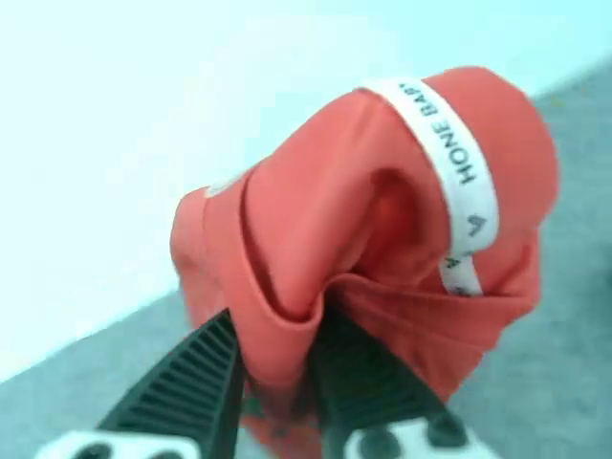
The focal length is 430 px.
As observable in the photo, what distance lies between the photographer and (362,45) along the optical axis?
0.474 metres

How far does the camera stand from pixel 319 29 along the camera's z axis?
450 millimetres

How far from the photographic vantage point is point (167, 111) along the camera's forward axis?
434 millimetres

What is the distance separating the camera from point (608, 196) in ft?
1.430

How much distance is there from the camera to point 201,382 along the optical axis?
0.304 feet

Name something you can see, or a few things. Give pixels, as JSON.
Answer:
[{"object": "red shirt", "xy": [382, 220]}]

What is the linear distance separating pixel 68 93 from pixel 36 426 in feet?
1.019

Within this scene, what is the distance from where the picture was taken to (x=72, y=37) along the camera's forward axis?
0.373 meters

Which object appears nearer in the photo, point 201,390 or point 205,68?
point 201,390

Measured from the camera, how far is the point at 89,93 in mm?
400

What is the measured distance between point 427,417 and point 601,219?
434mm

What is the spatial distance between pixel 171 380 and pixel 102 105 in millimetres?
386

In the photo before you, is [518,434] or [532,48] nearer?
[518,434]

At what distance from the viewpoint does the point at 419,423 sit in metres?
0.077

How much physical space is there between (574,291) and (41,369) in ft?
1.696

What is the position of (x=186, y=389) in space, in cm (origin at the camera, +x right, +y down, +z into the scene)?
(-2.5, 3.3, 9.0)

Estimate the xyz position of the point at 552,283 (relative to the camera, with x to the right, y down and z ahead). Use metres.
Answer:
(0.222, 0.048, 0.388)
